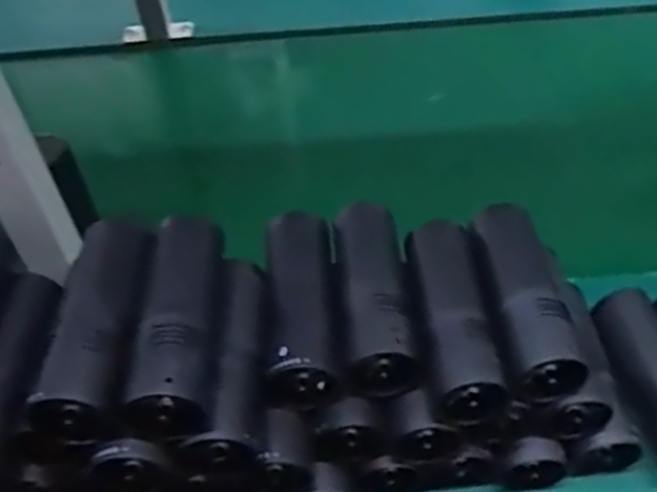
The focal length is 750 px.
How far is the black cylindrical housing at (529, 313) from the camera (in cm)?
58.4
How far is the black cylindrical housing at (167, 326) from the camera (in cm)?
52.9
